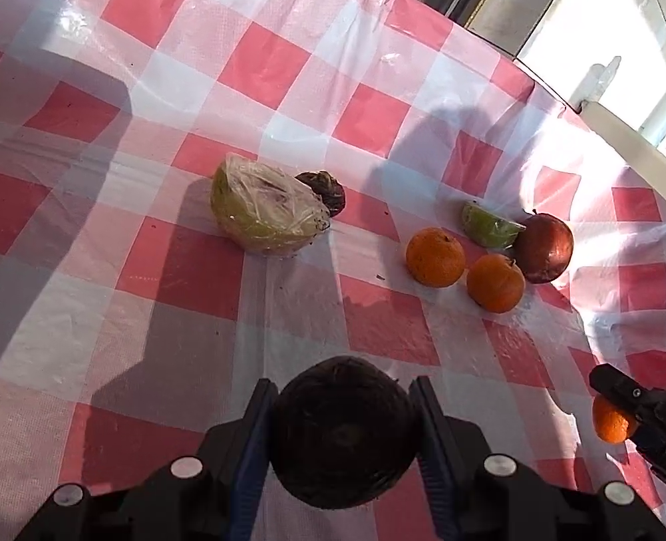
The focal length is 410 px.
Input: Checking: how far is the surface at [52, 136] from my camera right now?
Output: Estimated at 211 millimetres.
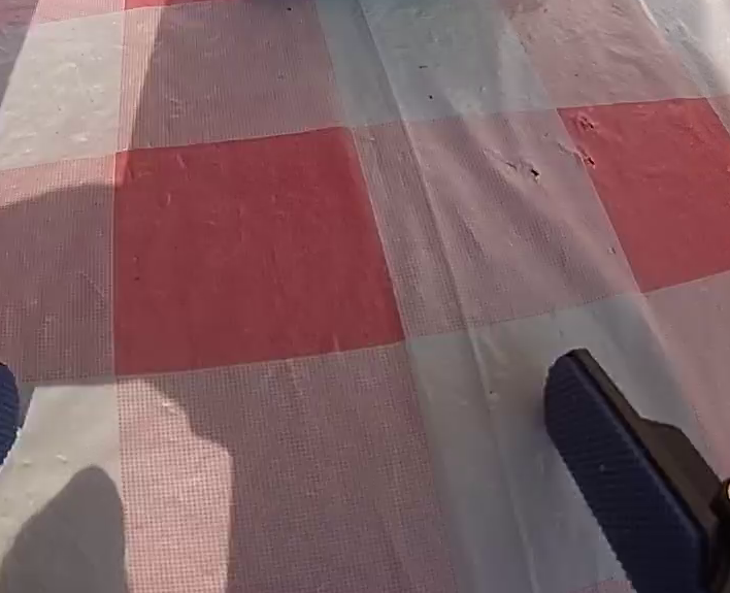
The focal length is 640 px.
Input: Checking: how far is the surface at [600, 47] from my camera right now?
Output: Estimated at 176 millimetres.
